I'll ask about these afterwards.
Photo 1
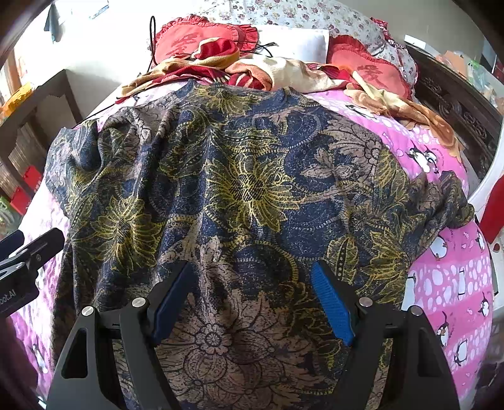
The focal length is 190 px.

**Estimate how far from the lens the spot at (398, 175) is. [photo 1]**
6.5 in, roughly.

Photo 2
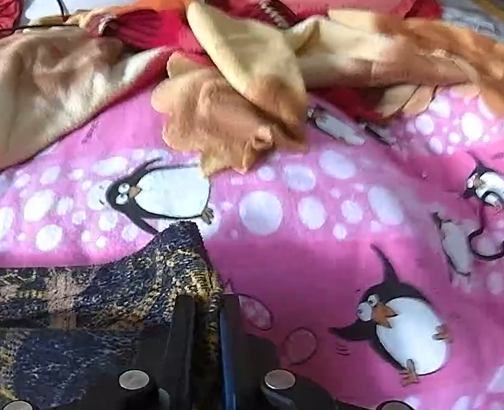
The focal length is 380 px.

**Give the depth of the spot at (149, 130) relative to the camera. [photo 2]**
8.1 in.

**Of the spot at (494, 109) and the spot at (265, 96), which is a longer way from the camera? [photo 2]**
The spot at (494, 109) is farther.

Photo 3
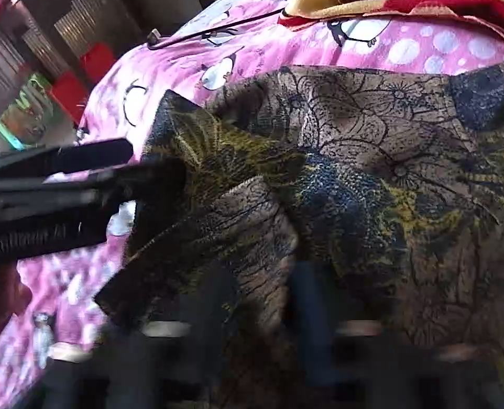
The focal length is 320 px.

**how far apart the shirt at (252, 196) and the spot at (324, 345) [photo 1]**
Somewhere around 5.8 in.

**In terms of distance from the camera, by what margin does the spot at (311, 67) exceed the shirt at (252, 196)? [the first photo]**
Depth difference is 6.1 in.

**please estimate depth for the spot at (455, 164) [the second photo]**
Around 11.2 in.

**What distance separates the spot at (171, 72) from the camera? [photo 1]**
Roughly 10.1 in from the viewpoint.

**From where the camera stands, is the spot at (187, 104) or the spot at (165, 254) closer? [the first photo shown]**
Should be the spot at (165, 254).

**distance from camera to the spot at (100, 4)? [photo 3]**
It's about 67.0 in away.

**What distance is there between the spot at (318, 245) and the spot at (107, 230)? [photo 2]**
Approximately 3.6 in.

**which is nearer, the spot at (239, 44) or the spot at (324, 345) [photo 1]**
That's the spot at (324, 345).

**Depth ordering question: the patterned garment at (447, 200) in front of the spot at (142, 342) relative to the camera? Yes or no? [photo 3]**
No

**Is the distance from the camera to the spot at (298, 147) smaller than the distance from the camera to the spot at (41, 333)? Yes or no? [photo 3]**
Yes

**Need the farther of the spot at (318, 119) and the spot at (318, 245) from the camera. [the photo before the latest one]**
The spot at (318, 119) is the more distant one.

